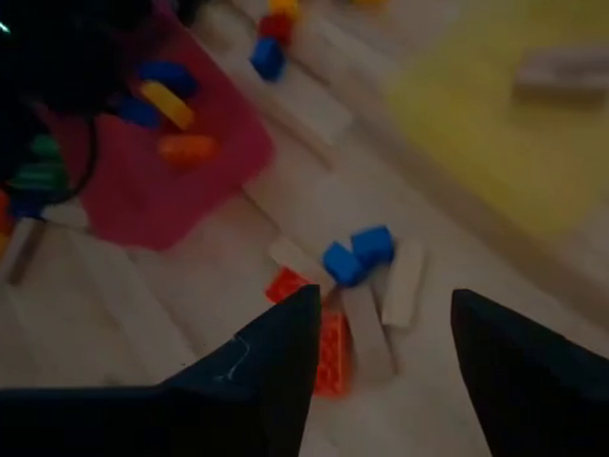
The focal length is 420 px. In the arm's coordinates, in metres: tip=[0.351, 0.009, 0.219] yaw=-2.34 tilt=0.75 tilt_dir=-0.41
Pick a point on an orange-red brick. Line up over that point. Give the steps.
Orange-red brick: pixel (331, 353)
Where the gripper would land: (462, 349)
Error right in the picture ≈ -0.098 m
Error up in the picture ≈ -0.003 m
Picture right, in the arm's axes = (cos(yaw), sin(yaw)) = (cos(-2.34), sin(-2.34)) = (-0.696, -0.718)
Picture up, in the arm's axes = (-sin(yaw), cos(yaw)) = (0.718, -0.696)
Move = error right * picture right + error up * picture up = -0.098 * (-0.696, -0.718) + (-0.003) * (0.718, -0.696) = (0.066, 0.072) m
Target = tip + move = (0.351, 0.009) + (0.066, 0.072) = (0.417, 0.081) m
Distance to move = sqrt(0.066^2 + 0.072^2) = 0.098 m
Lined up before moving (within 0.02 m)? 0.098 >= 0.02, so no
